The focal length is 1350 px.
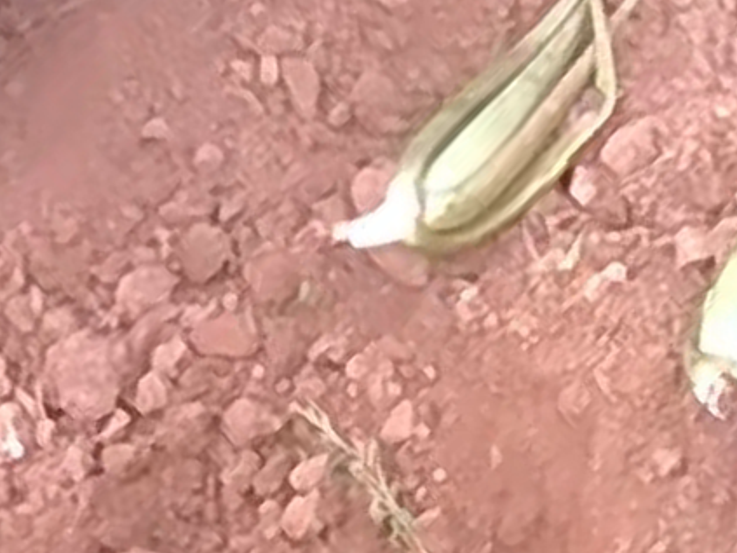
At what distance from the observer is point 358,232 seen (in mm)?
789

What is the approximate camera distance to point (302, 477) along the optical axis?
781 millimetres

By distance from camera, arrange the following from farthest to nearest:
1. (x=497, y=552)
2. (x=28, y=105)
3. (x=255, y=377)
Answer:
(x=28, y=105), (x=255, y=377), (x=497, y=552)

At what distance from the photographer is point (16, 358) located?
0.831 m

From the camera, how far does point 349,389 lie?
800mm

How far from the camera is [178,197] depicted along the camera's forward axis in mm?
859

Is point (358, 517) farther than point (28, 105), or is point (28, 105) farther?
point (28, 105)

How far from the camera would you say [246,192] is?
2.841ft

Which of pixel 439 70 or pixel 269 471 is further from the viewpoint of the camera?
pixel 439 70

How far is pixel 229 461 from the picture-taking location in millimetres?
788

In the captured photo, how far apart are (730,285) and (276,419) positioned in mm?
278

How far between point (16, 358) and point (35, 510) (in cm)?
10.8

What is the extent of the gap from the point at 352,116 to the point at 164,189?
0.150m

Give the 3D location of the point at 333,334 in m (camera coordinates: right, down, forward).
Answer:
(-0.021, 0.035, 0.819)

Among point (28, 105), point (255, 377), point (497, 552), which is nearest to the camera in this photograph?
point (497, 552)

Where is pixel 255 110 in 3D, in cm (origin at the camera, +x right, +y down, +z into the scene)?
(-7.7, -11.1, 92.0)

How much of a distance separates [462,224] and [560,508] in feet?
0.655

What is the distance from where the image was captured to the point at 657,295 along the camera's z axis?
743mm

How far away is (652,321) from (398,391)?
0.157 m

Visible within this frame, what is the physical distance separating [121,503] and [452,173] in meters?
0.272

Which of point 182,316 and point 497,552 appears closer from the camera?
point 497,552

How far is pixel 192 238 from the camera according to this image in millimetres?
853

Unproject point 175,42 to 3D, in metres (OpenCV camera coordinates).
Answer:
(-0.131, -0.157, 0.923)
